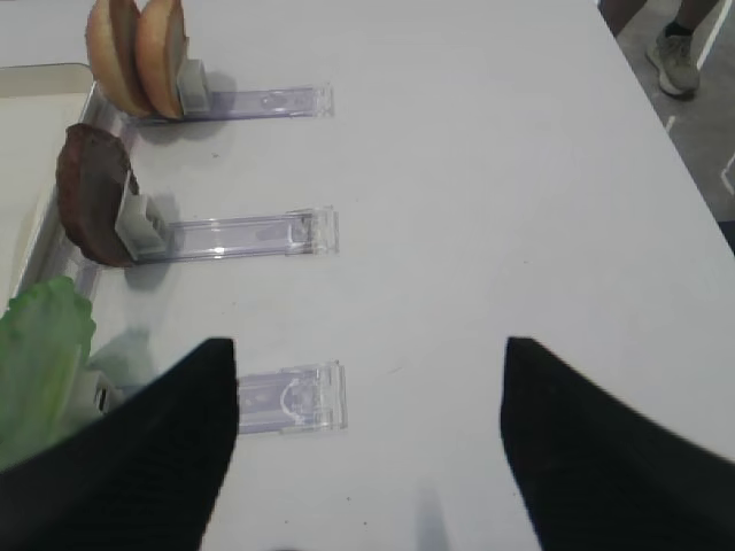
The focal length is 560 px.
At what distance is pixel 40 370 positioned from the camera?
0.243 meters

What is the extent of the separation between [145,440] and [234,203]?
13.00 inches

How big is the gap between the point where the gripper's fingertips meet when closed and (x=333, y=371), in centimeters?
20.1

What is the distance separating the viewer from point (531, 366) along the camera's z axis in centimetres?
10.5

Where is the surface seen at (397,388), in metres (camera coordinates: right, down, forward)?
(0.015, 0.072, 0.311)

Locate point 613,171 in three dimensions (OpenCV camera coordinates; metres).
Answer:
(0.182, -0.065, 0.423)

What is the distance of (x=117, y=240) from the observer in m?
0.329

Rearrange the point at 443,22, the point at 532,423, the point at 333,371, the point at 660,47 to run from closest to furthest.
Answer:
the point at 532,423 → the point at 333,371 → the point at 443,22 → the point at 660,47

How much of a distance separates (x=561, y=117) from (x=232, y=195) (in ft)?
0.884

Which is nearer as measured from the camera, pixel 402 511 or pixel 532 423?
pixel 532 423

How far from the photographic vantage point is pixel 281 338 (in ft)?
1.080

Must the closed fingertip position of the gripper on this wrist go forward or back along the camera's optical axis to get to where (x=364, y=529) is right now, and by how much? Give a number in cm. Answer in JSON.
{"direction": "forward", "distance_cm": 15.3}

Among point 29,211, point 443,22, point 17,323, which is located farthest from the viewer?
point 443,22

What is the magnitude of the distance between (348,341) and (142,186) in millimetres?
195

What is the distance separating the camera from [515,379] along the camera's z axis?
0.113 m

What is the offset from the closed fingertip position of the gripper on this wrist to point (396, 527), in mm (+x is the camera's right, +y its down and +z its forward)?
(13, 97, 153)

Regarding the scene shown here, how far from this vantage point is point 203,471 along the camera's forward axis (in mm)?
100

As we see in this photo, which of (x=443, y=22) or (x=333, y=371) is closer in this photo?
(x=333, y=371)

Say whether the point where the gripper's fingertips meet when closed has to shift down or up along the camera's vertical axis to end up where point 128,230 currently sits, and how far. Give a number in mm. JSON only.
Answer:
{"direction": "up", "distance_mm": 49}

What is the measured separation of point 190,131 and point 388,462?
11.50 inches

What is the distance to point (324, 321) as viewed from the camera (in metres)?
0.337

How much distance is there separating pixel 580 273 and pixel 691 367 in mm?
82

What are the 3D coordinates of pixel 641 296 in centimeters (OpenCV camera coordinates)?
(17.0, 2.4, 35.5)

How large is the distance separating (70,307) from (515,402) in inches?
9.01

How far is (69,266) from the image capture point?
0.355 m

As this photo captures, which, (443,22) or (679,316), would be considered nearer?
(679,316)

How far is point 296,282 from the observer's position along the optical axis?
0.354m
